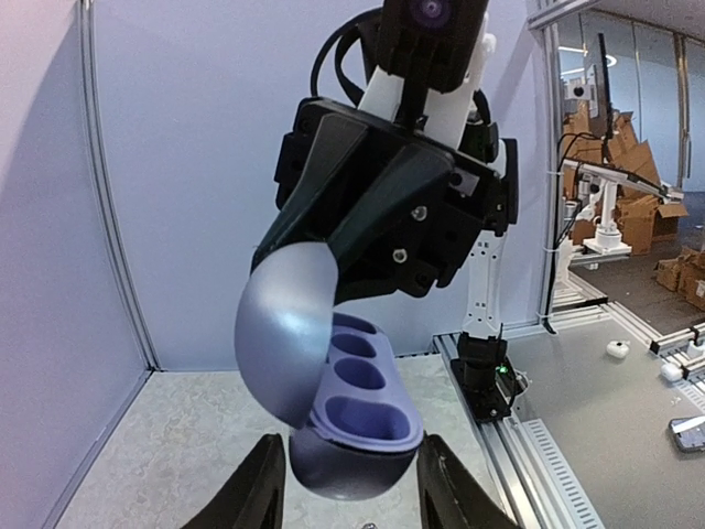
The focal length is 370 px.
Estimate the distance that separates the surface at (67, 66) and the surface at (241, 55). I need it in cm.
About 40.1 centimetres apart.
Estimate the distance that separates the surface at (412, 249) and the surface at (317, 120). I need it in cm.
About 7.0 centimetres apart.
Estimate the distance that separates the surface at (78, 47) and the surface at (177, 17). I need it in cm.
About 25.2 centimetres apart.
